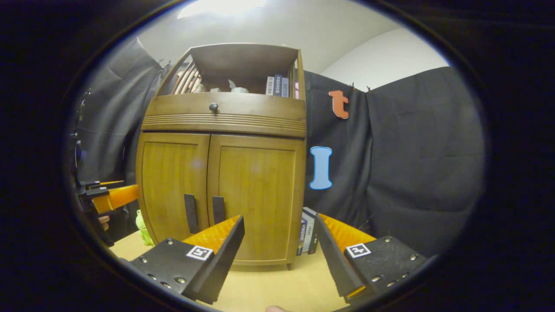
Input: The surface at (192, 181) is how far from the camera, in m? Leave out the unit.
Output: 0.333
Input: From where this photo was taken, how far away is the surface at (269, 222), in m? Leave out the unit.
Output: 0.373
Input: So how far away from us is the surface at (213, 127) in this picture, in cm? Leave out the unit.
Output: 35.1
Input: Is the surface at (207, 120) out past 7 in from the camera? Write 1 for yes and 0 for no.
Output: 1
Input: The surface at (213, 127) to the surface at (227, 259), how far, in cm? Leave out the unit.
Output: 36.4
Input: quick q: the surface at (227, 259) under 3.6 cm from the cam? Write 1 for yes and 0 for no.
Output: 0
